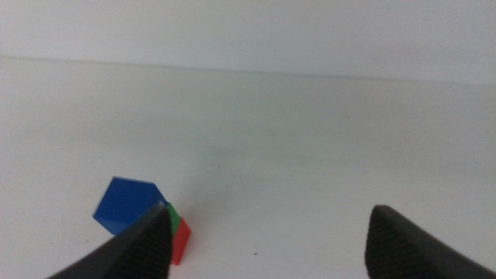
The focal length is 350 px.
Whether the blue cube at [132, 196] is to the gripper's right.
no
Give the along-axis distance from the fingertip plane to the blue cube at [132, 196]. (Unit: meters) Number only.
0.231
